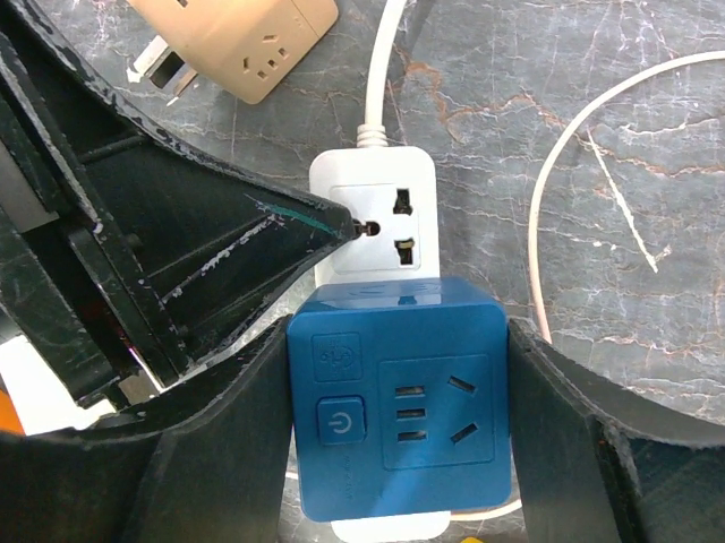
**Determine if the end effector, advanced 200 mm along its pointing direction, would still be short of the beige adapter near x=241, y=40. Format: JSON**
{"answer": false}

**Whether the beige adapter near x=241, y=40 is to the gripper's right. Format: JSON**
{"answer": false}

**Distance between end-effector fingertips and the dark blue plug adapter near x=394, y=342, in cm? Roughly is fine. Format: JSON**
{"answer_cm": 2}

